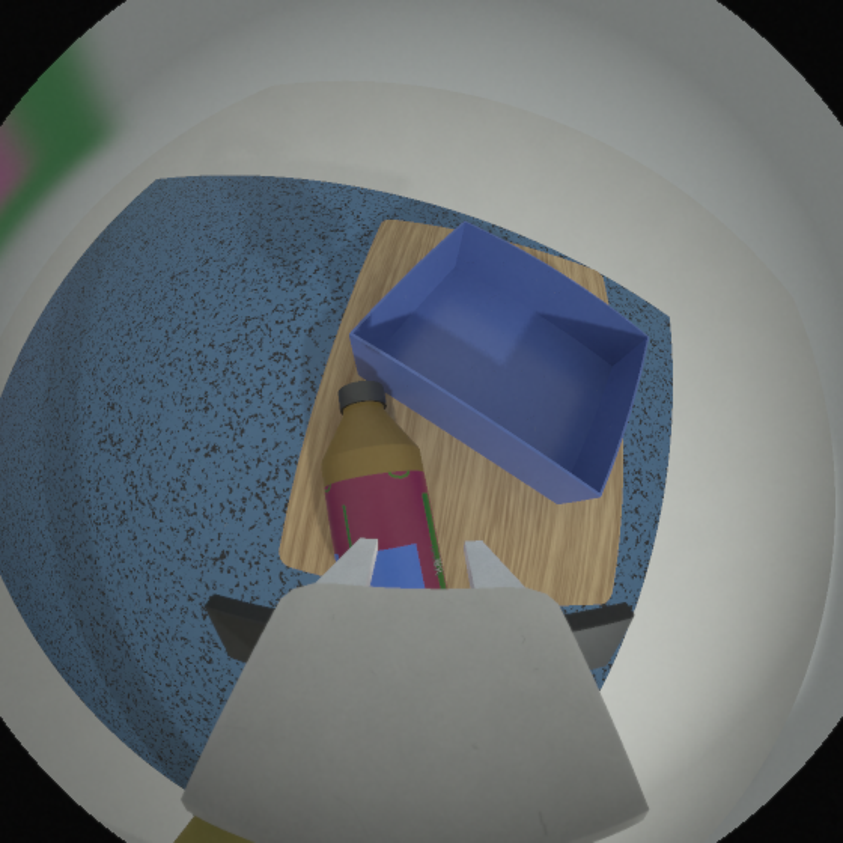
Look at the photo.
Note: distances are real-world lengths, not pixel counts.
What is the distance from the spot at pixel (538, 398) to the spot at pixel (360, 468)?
6 inches
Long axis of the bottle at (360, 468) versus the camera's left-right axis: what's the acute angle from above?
79 deg
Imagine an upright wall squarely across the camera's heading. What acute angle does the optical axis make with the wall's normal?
72 deg
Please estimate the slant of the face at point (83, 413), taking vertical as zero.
90 deg
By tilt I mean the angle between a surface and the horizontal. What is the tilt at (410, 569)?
21 deg
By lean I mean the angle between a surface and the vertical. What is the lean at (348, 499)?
63 deg
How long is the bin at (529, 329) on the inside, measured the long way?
7 inches
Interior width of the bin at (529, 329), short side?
6 inches
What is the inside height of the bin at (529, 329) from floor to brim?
2 inches
